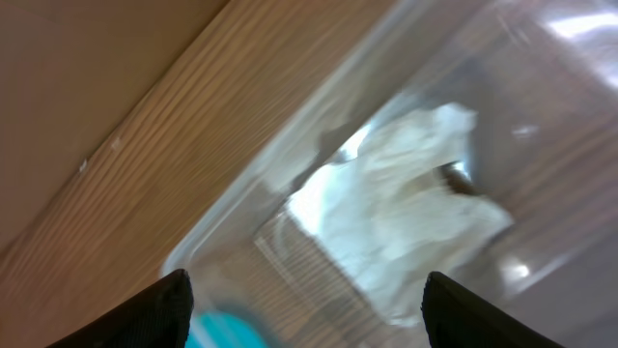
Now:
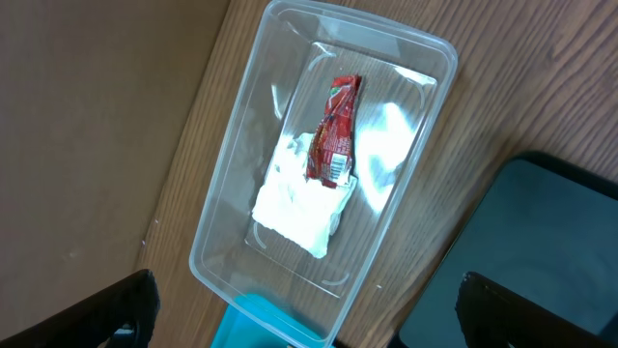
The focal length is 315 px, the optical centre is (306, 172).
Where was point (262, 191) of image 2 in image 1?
[320, 176]
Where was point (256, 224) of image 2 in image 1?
[284, 218]
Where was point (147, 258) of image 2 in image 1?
[83, 188]
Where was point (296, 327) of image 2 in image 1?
out of view
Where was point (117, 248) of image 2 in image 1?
[33, 163]
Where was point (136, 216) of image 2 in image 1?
[85, 123]
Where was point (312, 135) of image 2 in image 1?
[458, 121]
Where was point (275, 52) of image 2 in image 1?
out of view
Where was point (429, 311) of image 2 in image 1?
out of view
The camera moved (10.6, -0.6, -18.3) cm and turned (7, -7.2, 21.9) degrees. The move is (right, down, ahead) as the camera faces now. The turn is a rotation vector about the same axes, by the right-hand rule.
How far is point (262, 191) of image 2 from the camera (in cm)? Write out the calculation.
In image 1: (320, 176)
Lens distortion: small
Corrected for the turn = (320, 176) rotated by (-7, 7.2, -21.9) degrees = (367, 201)
Disparity in x = 367 - 262 = 105 px
Pixels from centre = 367 - 306 = 61 px
Depth = (focal length * move right - pixels from centre * move ahead) / disparity = (315 * 10.6 - 61 * (-18.3)) / 105 = (3339 - (-1116.3)) / 105 = 4455.3 / 105 = 42.4 cm
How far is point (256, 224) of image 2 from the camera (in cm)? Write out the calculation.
In image 1: (284, 218)
Lens distortion: small
Corrected for the turn = (284, 218) rotated by (-7, 7.2, -21.9) degrees = (349, 255)
Disparity in x = 349 - 256 = 93 px
Pixels from centre = 349 - 306 = 43 px
Depth = (focal length * move right - pixels from centre * move ahead) / disparity = (315 * 10.6 - 43 * (-18.3)) / 93 = (3339 - (-786.9)) / 93 = 4125.9 / 93 = 44.4 cm
